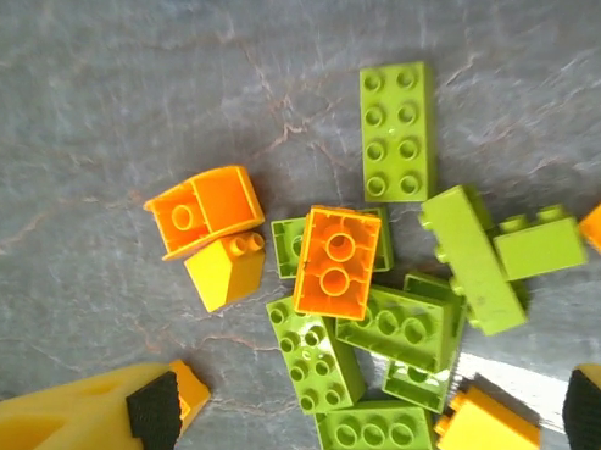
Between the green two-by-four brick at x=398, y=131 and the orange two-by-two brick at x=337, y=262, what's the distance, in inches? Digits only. 2.6
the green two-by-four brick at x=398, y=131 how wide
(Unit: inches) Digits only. 1.3
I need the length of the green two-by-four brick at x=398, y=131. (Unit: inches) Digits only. 2.5
